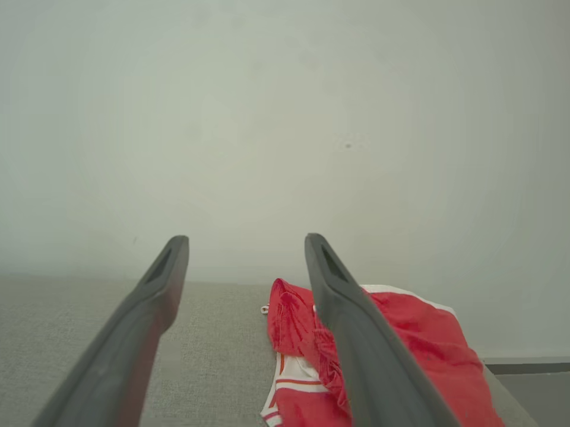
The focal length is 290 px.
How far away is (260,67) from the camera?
0.483 metres

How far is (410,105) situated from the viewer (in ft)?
1.740

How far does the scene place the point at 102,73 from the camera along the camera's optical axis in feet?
1.481

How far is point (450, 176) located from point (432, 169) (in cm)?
4.0

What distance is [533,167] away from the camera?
23.29 inches

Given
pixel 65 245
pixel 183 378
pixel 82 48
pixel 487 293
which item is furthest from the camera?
pixel 487 293

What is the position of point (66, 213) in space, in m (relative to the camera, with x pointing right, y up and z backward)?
(-0.411, 0.002, -0.503)

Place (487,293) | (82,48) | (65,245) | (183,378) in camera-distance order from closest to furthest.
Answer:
(183,378) → (82,48) → (65,245) → (487,293)

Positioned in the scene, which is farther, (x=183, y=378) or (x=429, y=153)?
(x=429, y=153)

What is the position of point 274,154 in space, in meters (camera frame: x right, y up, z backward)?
(-0.022, 0.105, -0.523)

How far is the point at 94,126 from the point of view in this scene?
471 millimetres

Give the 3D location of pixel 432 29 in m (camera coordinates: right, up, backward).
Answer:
(0.237, 0.297, -0.504)

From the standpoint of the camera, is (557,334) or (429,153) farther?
(557,334)

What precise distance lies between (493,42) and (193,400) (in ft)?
2.241

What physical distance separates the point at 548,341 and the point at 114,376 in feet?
3.313

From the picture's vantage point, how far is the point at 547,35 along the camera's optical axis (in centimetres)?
52.9

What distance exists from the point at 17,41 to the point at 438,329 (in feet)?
2.332

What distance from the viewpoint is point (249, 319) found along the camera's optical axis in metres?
0.351

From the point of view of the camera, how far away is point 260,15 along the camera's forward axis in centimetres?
46.3

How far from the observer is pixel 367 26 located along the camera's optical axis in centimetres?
48.8

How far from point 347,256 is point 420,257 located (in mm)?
153

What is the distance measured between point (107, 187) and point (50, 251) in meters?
0.186

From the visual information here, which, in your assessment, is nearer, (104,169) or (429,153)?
(104,169)
